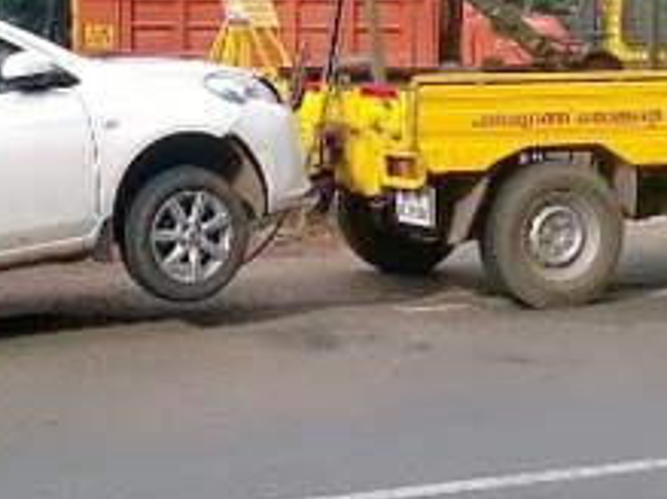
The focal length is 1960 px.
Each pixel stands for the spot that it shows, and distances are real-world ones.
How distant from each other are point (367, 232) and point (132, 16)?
449 cm

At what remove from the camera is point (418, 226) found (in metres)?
10.4

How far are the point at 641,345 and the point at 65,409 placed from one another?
9.66ft

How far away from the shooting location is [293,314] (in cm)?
1009

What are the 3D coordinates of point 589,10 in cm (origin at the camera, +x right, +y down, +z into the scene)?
(155, -145, 1202)

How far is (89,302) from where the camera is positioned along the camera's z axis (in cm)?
1044

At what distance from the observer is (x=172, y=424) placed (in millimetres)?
7558

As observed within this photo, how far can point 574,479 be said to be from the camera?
676 centimetres

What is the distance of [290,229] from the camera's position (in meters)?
13.1

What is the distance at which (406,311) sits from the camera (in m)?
10.3

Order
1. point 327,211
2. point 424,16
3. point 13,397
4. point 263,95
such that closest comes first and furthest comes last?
point 13,397
point 263,95
point 327,211
point 424,16

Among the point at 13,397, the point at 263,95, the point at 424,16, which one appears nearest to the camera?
the point at 13,397

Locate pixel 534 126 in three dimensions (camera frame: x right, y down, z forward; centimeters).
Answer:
(104, -64, 1031)

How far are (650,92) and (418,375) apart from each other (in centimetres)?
274

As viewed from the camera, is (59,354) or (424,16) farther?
(424,16)

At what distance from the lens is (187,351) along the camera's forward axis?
357 inches

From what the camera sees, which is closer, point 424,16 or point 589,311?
point 589,311

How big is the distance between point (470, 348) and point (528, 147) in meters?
1.54

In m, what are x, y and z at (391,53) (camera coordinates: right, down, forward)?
(0.43, -1.46, 14.61)

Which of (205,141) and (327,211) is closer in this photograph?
(205,141)

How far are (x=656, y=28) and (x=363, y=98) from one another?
1.93 meters

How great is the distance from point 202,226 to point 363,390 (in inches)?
64.2

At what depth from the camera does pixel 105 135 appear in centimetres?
911
